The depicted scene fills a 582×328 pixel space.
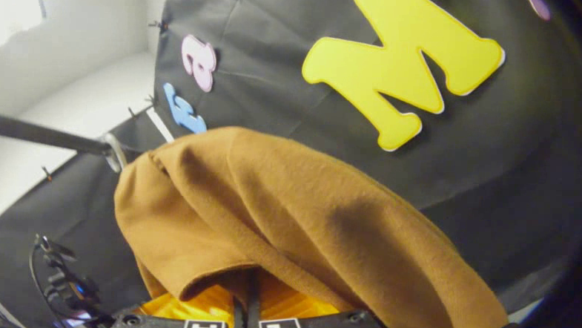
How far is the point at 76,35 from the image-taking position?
3.507 ft

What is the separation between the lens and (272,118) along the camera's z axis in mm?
656

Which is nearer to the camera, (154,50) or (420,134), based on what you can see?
(420,134)

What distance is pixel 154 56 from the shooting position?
6.228 ft

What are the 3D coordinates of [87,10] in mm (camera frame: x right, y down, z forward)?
(-1503, -1412, 954)

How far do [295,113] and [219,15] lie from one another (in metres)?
0.414

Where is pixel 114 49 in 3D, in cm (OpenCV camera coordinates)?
(-161.2, -126.6, 156.9)

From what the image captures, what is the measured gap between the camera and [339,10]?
0.369 m

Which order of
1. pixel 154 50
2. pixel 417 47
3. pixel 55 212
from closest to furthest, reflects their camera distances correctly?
pixel 417 47 < pixel 55 212 < pixel 154 50

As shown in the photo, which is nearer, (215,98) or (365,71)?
(365,71)

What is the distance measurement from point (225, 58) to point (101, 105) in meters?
1.659

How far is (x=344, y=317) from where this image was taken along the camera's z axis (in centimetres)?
7.4

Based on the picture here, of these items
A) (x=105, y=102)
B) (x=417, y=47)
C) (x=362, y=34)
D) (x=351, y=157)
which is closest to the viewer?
(x=417, y=47)

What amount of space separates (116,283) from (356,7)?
1676mm

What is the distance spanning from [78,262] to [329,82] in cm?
164.8

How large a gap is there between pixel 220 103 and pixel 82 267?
136.6cm

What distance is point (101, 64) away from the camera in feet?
5.168

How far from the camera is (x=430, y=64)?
0.326m

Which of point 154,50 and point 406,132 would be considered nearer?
point 406,132

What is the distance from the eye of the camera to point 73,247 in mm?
923

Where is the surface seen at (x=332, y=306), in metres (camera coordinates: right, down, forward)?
(0.022, 0.071, 0.088)

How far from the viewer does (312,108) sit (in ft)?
1.814

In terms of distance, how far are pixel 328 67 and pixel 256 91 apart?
0.250 metres
